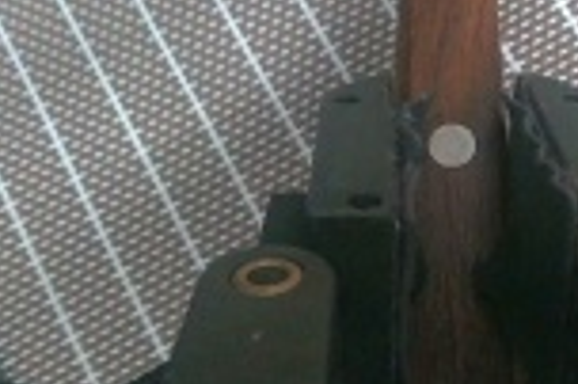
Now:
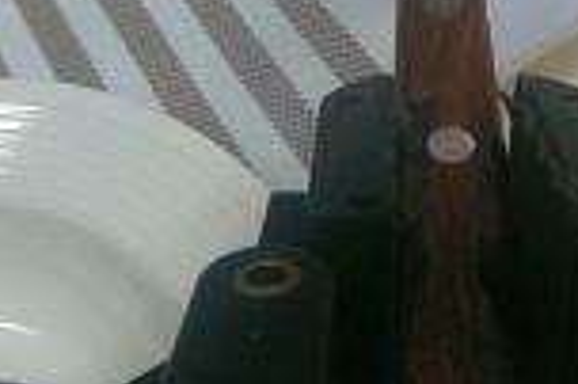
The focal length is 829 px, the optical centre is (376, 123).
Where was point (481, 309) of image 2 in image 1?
on the gripper
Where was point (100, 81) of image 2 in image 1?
out of view
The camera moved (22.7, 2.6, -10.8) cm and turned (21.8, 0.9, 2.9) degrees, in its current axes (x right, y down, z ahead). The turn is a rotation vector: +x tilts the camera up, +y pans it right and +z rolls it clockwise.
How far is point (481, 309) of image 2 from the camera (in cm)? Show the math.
In image 1: it moves with the camera, so can't triangulate
Depth by eye: about 8.9 cm
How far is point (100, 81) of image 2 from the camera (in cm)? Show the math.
In image 1: out of view, so can't triangulate
Depth by eye: about 24.6 cm
